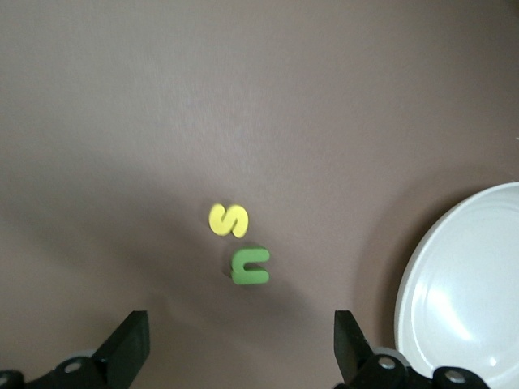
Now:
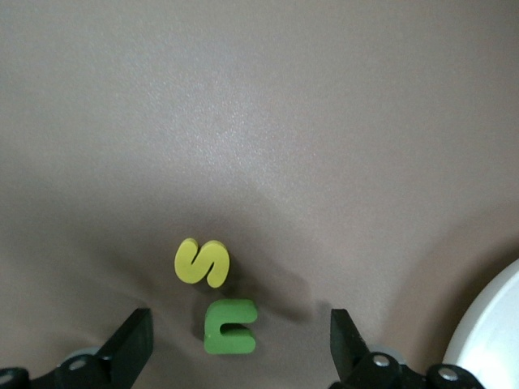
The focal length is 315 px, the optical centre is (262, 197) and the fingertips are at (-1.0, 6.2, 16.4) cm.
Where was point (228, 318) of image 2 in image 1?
[248, 259]
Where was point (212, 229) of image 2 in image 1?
[233, 197]
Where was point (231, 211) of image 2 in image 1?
[247, 183]
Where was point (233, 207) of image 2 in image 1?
[248, 179]
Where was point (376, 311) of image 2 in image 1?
[353, 252]
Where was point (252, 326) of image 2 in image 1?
[266, 264]
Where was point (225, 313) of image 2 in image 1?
[246, 255]
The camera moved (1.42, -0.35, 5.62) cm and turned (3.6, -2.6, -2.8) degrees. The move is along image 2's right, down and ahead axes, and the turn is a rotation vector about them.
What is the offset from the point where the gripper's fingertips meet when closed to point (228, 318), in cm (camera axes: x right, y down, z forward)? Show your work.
Match in image 1: (248, 259)
Lens distortion: small
With the camera's turn undone = (248, 259) rotated by (-3.6, 2.6, 2.8) degrees = (259, 279)
Parallax in y = 279 - 318 = -39 px
Pixels from centre = 279 - 197 = 82 px
Depth = (focal length · move down - pixels from centre · move ahead) / parallax = (315 · (-0.35) - 82 · 5.62) / (-39) = (-110.25 - 460.84) / (-39) = -571.09 / (-39) = 14.6 cm
Right of the camera = (x - centre x) · depth / focal length = (228 - 262) · 14.6 / 315 = -1.6 cm
Down from the camera = (y - centre y) · depth / focal length = (318 - 197) · 14.6 / 315 = 5.6 cm
Offset = (right, down, depth) - fingertips = (-1.6, 5.6, 14.6) - (-1.0, 6.2, 16.4) = (-0.6, -0.6, -1.8) cm
Would closing now pinch that exact spot? yes
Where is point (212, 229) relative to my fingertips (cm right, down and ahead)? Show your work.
Match in image 1: (233, 197)
Lens distortion: small
With the camera's turn undone = (233, 197) rotated by (-3.6, 2.6, 2.8) degrees = (247, 216)
Parallax in x = 247 - 212 = 35 px
Pixels from centre = 247 - 262 = -15 px
Depth = (focal length · move right - pixels from centre · move ahead) / parallax = (315 · 1.42 - (-15) · 5.62) / 35 = (447.3 - (-84.3)) / 35 = 531.6 / 35 = 15.2 cm
Right of the camera = (x - centre x) · depth / focal length = (212 - 262) · 15.2 / 315 = -2.4 cm
Down from the camera = (y - centre y) · depth / focal length = (229 - 197) · 15.2 / 315 = 1.5 cm
Offset = (right, down, depth) - fingertips = (-2.4, 1.5, 15.2) - (-1.0, 6.2, 16.4) = (-1.4, -4.7, -1.2) cm
Would closing now pinch that exact spot? no
